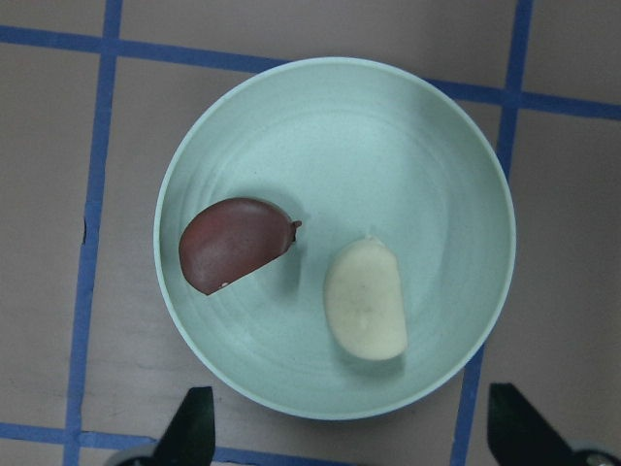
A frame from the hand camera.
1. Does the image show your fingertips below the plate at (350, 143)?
yes
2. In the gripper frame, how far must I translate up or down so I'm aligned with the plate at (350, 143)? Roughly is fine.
up 10cm
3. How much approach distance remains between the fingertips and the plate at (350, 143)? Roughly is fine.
12cm
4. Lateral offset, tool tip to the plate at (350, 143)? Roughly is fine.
right 1cm
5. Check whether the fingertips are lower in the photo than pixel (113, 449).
no
